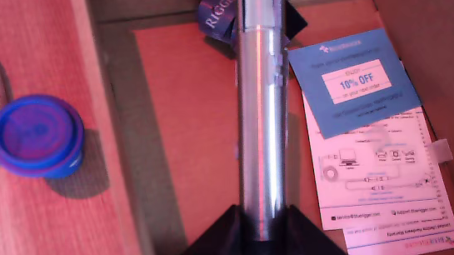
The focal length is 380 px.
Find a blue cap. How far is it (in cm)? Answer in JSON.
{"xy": [35, 137], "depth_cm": 16.5}
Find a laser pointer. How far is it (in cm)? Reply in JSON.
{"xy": [261, 104], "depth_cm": 12.6}
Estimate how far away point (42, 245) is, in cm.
19.0
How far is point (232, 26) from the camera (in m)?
0.227
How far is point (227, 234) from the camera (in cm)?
10.7
